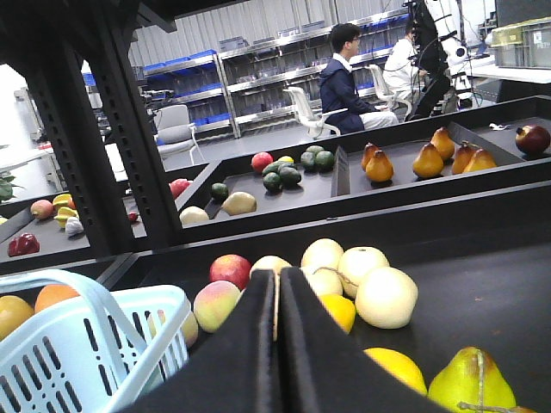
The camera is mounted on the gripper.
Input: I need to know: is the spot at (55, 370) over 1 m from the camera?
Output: no
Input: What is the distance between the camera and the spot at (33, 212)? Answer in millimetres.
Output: 1641 mm
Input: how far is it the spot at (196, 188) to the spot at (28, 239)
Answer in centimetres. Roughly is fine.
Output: 49 cm
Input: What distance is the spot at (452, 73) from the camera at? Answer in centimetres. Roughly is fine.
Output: 224 cm
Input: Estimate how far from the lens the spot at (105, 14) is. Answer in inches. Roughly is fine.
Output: 32 in
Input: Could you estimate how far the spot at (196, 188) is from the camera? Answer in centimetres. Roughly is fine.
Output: 130 cm
